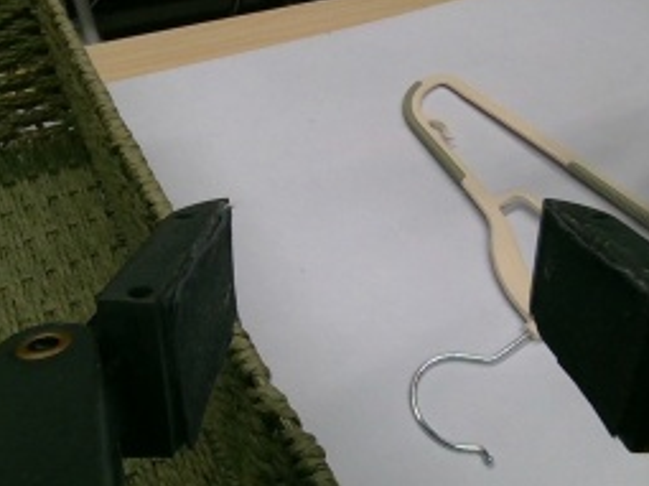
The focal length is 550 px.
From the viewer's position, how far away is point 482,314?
0.940 feet

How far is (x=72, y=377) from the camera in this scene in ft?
0.220

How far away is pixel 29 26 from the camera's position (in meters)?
0.312

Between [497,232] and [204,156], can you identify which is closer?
[497,232]

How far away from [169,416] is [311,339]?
196mm

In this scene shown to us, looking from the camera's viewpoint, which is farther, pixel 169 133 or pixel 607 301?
pixel 169 133

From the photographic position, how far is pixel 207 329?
0.091 metres

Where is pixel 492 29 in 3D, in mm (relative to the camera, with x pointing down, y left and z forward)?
(-199, -157, 506)

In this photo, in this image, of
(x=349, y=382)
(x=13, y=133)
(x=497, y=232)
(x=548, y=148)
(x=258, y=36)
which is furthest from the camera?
(x=258, y=36)

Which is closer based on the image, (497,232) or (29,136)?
(497,232)

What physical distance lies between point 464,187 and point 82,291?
22.9cm

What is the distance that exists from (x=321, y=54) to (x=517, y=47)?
17.9 centimetres

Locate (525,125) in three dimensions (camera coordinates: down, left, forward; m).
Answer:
(-0.087, -0.149, 0.401)

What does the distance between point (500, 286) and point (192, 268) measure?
0.810ft

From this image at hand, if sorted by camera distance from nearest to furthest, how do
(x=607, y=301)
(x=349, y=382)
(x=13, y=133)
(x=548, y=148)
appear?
1. (x=607, y=301)
2. (x=349, y=382)
3. (x=13, y=133)
4. (x=548, y=148)

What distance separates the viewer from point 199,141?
0.375 meters

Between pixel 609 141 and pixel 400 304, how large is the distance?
229 millimetres

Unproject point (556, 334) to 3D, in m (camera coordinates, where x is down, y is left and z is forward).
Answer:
(0.016, -0.042, 0.097)

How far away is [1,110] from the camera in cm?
33.7

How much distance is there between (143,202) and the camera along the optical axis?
17.0cm

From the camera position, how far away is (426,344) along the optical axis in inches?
10.75

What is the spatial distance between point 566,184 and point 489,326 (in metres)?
0.138

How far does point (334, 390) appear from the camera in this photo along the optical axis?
254 mm
